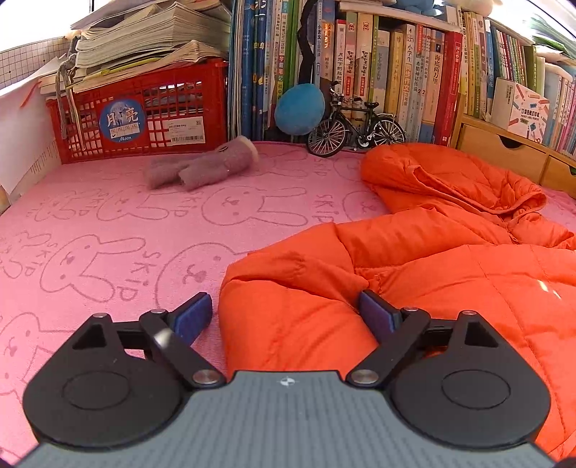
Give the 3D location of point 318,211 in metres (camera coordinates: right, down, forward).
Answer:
(0.029, -0.020, 0.249)

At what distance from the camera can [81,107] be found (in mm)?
325

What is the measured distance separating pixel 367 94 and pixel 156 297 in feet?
1.297

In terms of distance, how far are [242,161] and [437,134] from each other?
318mm

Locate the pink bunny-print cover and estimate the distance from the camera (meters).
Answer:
[108, 234], 0.211 meters

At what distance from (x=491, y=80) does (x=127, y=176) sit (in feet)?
2.082

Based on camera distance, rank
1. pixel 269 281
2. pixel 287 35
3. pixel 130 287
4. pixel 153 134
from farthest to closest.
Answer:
pixel 153 134 > pixel 287 35 > pixel 130 287 > pixel 269 281

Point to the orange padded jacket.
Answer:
[450, 288]

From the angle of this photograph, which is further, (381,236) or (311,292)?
(381,236)

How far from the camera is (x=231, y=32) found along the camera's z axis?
28.2cm

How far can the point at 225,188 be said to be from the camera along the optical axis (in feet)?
0.921

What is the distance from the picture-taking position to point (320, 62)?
0.337m

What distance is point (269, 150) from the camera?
1.204 ft

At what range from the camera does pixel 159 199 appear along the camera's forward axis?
0.261m

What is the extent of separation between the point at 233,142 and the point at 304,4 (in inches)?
9.00

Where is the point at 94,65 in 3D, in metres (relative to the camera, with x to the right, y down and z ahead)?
(-0.285, -0.248, 0.262)

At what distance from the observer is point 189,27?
25.5cm

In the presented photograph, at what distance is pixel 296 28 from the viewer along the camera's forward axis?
298mm

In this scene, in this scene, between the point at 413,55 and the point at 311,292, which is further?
the point at 413,55

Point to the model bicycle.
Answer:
[355, 124]
